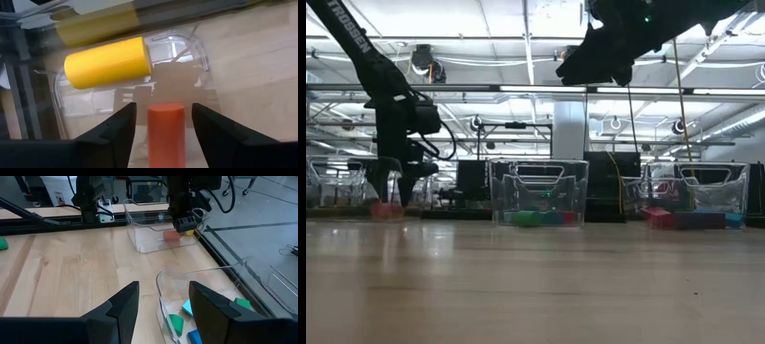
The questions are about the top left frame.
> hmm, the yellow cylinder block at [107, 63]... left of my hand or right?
left
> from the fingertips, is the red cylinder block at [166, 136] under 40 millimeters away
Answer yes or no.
yes
